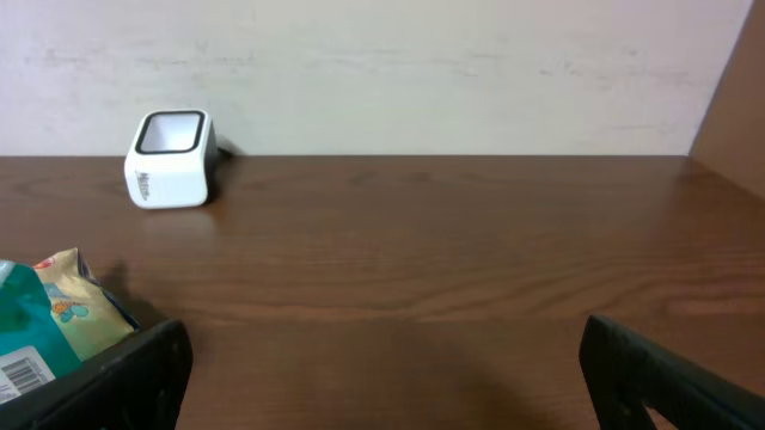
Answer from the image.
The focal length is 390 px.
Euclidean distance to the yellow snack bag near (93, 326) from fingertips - 24.2cm.
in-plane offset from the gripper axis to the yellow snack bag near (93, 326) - 18.5cm to the left and 9.8cm down.
